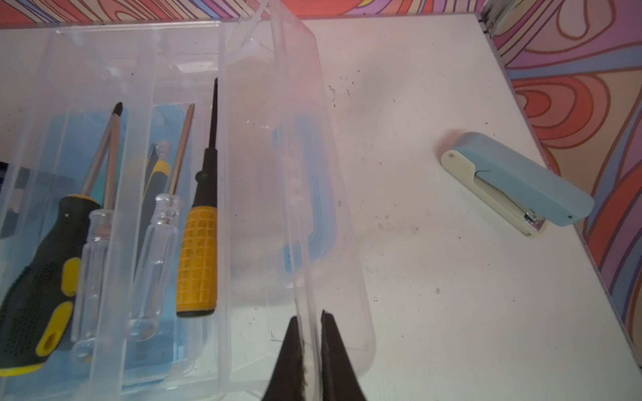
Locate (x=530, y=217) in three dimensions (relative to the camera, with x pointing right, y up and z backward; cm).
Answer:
(28.8, -2.1, -29.1)

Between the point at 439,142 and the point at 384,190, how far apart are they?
12.1cm

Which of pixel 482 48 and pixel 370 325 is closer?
pixel 370 325

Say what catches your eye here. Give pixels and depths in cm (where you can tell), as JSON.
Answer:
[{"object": "clear divided tray", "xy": [243, 174]}, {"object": "grey-blue stapler", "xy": [518, 179], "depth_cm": 26.2}, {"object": "pale-blue handle", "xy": [323, 208]}]

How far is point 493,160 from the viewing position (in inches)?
10.69

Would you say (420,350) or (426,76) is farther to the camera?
(426,76)

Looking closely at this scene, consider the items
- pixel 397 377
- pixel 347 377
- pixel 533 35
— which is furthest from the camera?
pixel 533 35

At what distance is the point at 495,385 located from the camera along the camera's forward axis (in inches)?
9.59

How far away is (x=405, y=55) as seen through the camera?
0.397 meters

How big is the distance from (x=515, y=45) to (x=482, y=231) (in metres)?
0.386

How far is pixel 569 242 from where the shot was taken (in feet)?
0.974

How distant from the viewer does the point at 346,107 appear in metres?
0.355

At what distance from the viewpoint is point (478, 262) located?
0.285 metres

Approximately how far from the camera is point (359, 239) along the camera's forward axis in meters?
0.289

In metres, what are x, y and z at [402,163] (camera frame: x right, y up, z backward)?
(0.137, 0.049, -0.326)

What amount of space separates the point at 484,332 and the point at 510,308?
0.045 metres

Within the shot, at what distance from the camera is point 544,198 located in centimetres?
25.3

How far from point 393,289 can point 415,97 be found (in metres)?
0.285
